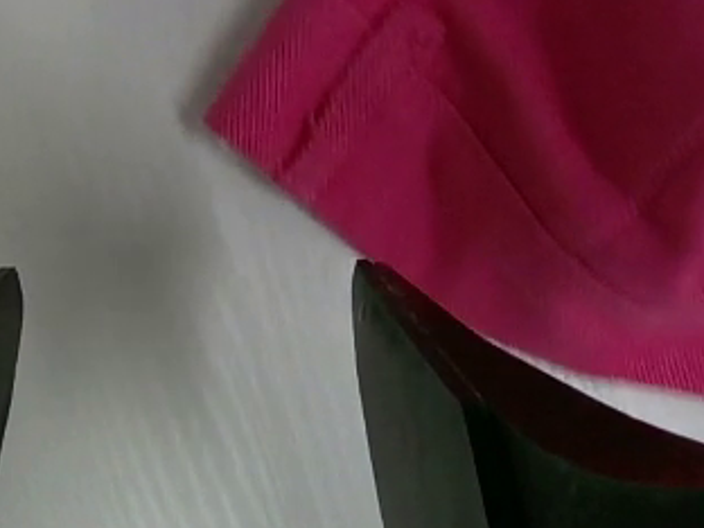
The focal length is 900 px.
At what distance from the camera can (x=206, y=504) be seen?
20.4cm

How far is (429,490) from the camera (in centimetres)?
10.4

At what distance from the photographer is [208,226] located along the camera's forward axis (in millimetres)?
195

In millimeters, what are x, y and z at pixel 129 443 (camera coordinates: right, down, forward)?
(-49, 40, 198)

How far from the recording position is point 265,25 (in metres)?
0.19

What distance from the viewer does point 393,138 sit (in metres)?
0.20

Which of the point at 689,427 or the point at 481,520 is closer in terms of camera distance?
the point at 481,520

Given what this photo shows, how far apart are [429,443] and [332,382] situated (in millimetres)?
105

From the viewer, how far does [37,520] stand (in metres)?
0.20

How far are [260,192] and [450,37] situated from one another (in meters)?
0.05

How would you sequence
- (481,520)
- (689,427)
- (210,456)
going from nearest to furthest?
(481,520) → (210,456) → (689,427)

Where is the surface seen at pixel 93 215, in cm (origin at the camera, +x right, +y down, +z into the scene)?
(-5.6, -1.0, 18.8)

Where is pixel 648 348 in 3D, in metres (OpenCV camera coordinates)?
(0.063, 0.018, 0.206)

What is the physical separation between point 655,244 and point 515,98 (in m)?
0.04

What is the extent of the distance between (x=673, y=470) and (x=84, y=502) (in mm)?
155

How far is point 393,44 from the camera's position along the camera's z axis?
190 mm

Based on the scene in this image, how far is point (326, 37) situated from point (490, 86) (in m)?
0.04

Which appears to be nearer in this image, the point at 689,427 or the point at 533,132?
the point at 533,132

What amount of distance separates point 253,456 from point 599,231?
8.9 cm

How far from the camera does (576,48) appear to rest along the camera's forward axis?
0.586 ft

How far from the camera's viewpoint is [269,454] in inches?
8.11

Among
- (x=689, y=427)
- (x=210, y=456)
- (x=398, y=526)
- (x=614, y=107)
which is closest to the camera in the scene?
(x=398, y=526)

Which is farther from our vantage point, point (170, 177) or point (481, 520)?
point (170, 177)
